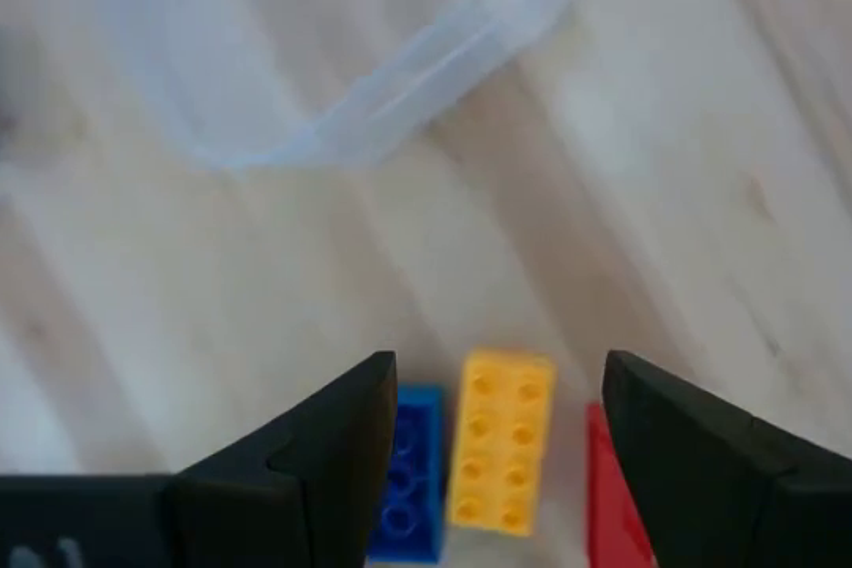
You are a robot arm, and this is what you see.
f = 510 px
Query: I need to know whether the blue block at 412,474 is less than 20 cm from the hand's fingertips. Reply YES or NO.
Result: YES
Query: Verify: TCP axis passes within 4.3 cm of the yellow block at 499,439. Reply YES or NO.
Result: NO
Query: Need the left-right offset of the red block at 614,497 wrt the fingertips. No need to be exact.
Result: 5 cm to the right
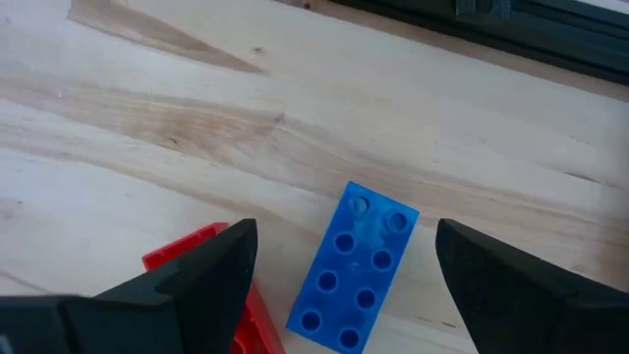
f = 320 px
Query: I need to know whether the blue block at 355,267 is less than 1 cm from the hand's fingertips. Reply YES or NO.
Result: NO
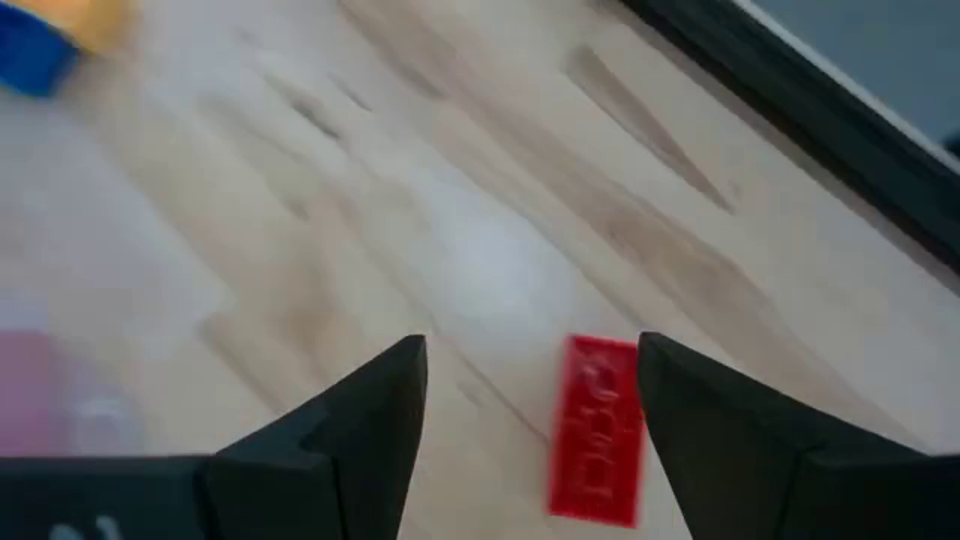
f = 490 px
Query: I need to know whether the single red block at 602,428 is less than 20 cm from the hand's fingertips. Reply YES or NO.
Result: YES
